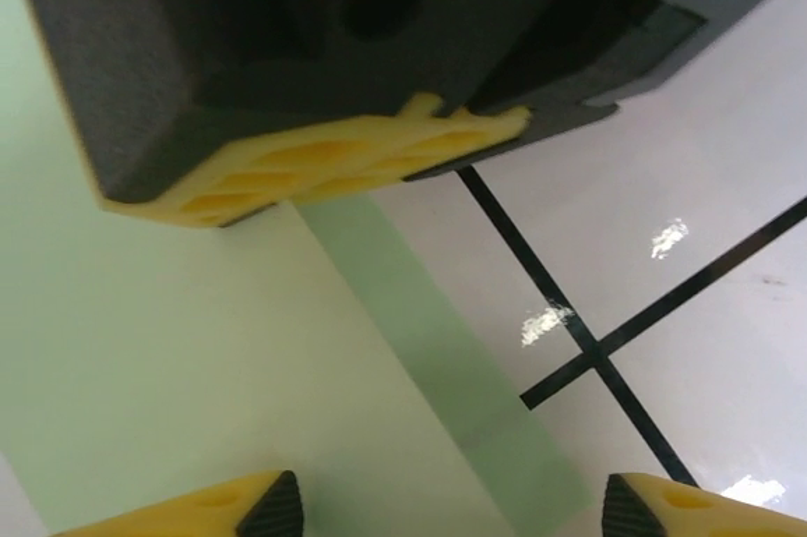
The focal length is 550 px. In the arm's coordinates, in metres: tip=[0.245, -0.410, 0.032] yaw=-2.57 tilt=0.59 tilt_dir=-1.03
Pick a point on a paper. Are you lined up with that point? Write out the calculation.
Paper: at (154, 378)
Spot straight below the gripper: (448, 472)
Offset right in the image: about -0.064 m
Offset up in the image: about 0.020 m
Image right, in the arm's axes = (cos(yaw), sin(yaw)) = (cos(-2.57), sin(-2.57)) = (-0.841, -0.541)
Image up, in the arm's axes = (-sin(yaw), cos(yaw)) = (0.541, -0.841)
Move = offset right * image right + offset up * image up = -0.064 * (-0.841, -0.541) + 0.020 * (0.541, -0.841) = (0.065, 0.018) m
New position = tip + move = (0.245, -0.410) + (0.065, 0.018) = (0.310, -0.392) m
Distance to move = sqrt(0.065^2 + 0.018^2) = 0.067 m
Lined up (within 0.02 m)? 0.067 >= 0.02, so no
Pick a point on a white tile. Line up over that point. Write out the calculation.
White tile: at (754, 350)
Spot straight below the gripper: (448, 472)
Offset right in the image: about 0.068 m
Offset up in the image: about 0.026 m
Image right, in the arm's axes = (cos(yaw), sin(yaw)) = (cos(-2.57), sin(-2.57)) = (-0.841, -0.541)
Image up, in the arm's axes = (-sin(yaw), cos(yaw)) = (0.541, -0.841)
Move = offset right * image right + offset up * image up = 0.068 * (-0.841, -0.541) + 0.026 * (0.541, -0.841) = (-0.043, -0.059) m
New position = tip + move = (0.245, -0.410) + (-0.043, -0.059) = (0.202, -0.469) m
Distance to move = sqrt((-0.043)^2 + (-0.059)^2) = 0.073 m
Lined up to begin with (within 0.02 m)? 0.073 >= 0.02, so no
